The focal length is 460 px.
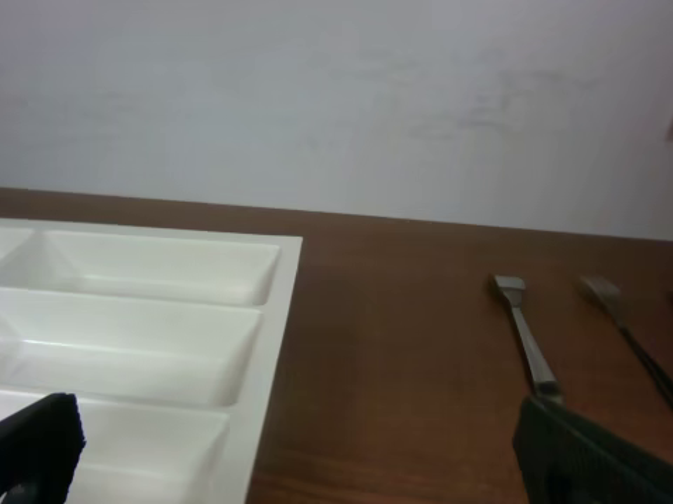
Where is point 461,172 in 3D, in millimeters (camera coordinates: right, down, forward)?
(160, -102, 602)

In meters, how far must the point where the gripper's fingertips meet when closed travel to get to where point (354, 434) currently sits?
0.233

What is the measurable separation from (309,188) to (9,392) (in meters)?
0.437

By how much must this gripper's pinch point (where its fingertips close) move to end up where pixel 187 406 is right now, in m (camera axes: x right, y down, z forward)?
(-0.076, 0.054, 0.158)

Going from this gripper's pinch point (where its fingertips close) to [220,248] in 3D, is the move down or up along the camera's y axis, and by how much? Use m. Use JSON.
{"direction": "up", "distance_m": 0.038}

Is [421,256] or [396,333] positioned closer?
[396,333]

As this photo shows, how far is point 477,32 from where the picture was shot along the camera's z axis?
1.741ft

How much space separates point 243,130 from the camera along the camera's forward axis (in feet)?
1.943

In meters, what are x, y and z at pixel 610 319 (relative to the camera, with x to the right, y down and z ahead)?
(0.255, 0.064, 0.450)

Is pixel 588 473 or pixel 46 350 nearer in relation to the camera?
pixel 588 473

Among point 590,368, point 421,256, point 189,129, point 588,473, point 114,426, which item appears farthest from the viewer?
point 189,129

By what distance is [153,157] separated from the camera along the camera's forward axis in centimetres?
61.3

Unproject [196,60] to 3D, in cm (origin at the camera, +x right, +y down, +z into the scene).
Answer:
(-17.6, -24.1, 55.6)

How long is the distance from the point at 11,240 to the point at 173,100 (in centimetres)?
26.5

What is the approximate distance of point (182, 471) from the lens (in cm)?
26.2

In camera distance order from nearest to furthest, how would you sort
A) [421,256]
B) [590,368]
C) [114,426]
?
[114,426] → [590,368] → [421,256]

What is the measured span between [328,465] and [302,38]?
1.534ft

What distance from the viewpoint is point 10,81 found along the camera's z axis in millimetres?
576

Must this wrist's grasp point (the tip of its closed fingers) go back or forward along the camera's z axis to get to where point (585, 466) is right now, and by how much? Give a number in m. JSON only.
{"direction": "back", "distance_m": 0.018}

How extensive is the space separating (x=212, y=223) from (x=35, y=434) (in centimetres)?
52.1

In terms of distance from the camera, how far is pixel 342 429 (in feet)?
1.021

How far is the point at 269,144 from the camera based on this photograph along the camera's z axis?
23.59 inches

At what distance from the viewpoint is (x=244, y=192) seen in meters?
0.630

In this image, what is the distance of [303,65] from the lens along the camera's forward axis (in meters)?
0.553

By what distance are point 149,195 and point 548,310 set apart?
528mm

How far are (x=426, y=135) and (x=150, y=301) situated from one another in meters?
0.398

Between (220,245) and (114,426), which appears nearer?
(114,426)
